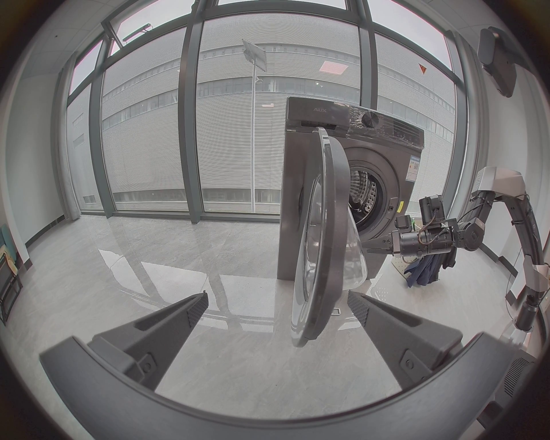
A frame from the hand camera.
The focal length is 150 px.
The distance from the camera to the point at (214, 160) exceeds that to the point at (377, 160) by 0.737 metres.
